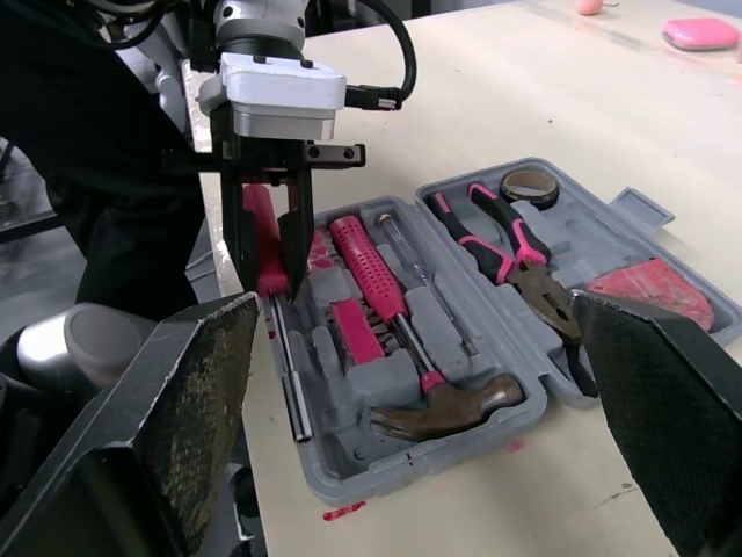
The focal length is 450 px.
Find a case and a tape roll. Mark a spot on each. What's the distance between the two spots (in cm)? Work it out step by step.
Case: at (351, 463), depth ≈ 20.9 cm
Tape roll: at (531, 186), depth ≈ 35.7 cm
Gap across the image ≈ 20.9 cm
Depth gap = 35.7 - 20.9 = 14.8 cm
Distance = sqrt(gap across the image^2 + depth gap^2) = sqrt(20.9^2 + 14.8^2) = 25.6 cm
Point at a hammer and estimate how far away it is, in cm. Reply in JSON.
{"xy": [455, 411], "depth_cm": 21.4}
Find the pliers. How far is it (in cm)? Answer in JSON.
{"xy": [524, 269], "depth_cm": 28.8}
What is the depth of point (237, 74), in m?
0.169
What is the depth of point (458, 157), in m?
0.427
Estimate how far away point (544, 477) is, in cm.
21.2
